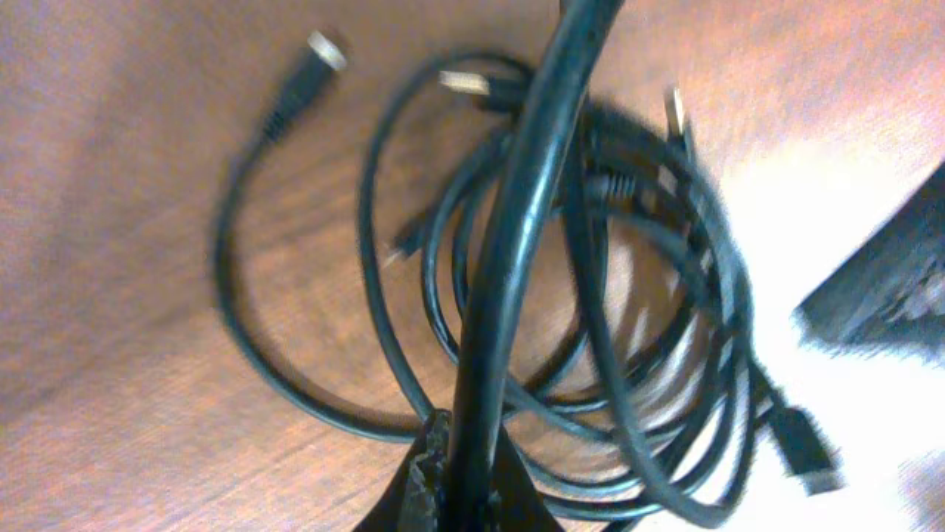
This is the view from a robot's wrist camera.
the small barrel-shaped plug breadth: 0.015 m
real length of the small barrel-shaped plug: 0.042 m
d(the small barrel-shaped plug at (x=321, y=53), the blockier connector at (x=799, y=442)): 0.250 m
